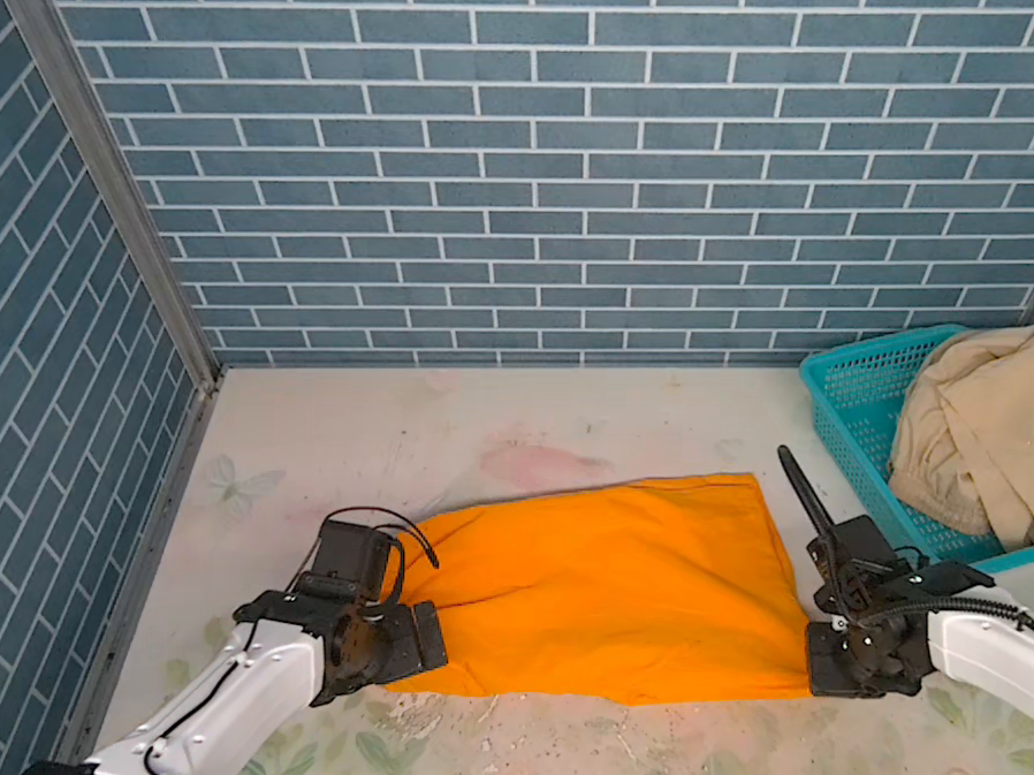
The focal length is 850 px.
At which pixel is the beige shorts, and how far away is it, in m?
(991, 427), 1.023 m
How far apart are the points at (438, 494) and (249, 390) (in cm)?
35.7
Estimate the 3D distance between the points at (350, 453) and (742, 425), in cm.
54.2
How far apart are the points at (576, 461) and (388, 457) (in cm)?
25.5
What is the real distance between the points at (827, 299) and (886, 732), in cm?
58.8
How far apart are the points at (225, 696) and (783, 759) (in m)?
0.586
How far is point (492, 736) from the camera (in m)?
0.897
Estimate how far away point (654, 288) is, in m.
1.172
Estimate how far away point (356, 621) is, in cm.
67.4
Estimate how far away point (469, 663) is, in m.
0.908
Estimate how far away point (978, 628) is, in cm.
59.0
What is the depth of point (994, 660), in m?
0.578
